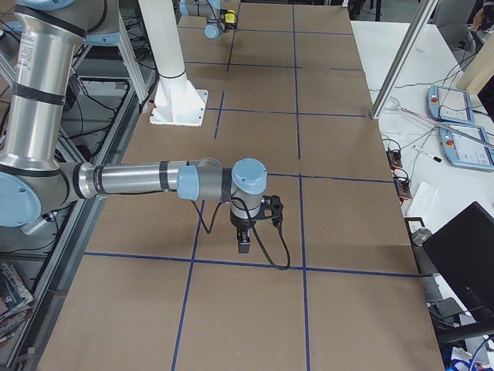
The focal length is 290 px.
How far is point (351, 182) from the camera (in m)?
1.225
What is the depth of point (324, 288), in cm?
97.0
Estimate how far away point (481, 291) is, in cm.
81.4
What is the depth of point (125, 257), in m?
1.032
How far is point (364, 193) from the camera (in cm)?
119.1
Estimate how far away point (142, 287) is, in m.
0.972
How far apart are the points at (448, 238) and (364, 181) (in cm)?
40.8
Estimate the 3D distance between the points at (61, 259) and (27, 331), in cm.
41.4
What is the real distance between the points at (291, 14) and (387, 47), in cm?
72.3
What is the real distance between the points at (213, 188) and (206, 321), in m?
0.533
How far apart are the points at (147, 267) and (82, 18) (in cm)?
77.1
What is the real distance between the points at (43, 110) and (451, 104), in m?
2.115
